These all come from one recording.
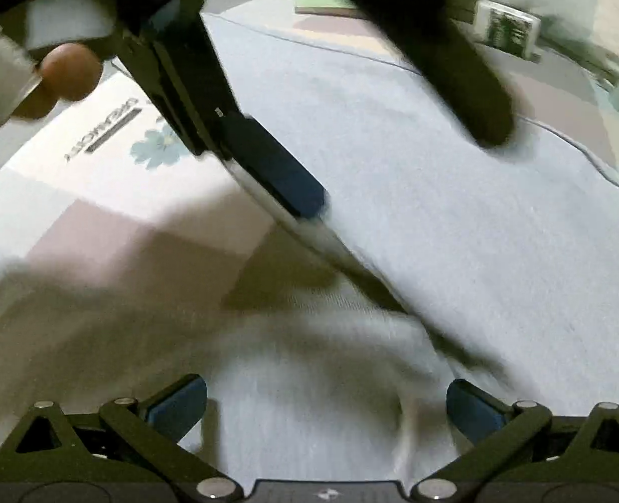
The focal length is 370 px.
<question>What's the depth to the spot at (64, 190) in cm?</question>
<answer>27.2 cm, roughly.</answer>
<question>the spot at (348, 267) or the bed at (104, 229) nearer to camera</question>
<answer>The spot at (348, 267), I think.</answer>
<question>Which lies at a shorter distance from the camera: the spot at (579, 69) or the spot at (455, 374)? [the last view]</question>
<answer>The spot at (455, 374) is nearer the lens.</answer>
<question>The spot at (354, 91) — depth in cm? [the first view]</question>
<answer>Around 32.8 cm.</answer>
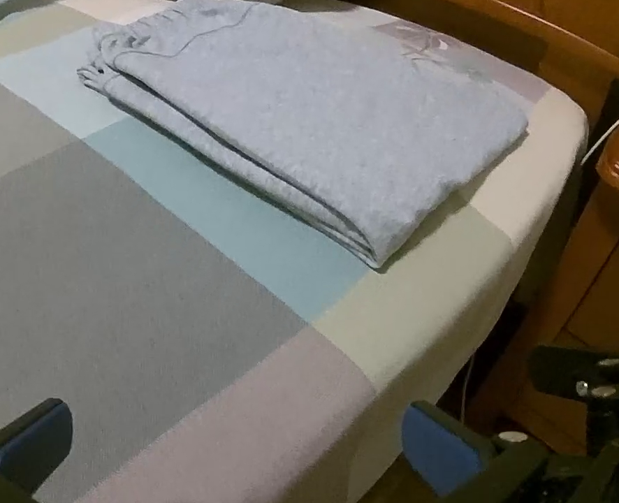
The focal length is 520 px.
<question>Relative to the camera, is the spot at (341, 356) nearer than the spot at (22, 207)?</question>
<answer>yes</answer>
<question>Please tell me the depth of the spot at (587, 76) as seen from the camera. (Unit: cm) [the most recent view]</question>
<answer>It's roughly 55.8 cm from the lens.</answer>
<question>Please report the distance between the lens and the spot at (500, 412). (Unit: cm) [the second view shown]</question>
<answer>The depth is 69.1 cm.</answer>
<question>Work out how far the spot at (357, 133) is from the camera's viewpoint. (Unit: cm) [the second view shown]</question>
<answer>It's 37.9 cm away.</answer>
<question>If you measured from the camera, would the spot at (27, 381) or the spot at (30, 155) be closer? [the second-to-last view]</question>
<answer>The spot at (27, 381) is closer.</answer>
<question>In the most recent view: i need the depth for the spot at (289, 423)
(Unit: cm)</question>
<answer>23.8 cm.</answer>
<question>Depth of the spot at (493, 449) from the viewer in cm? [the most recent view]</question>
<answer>The camera is 9.5 cm from the spot at (493, 449).</answer>
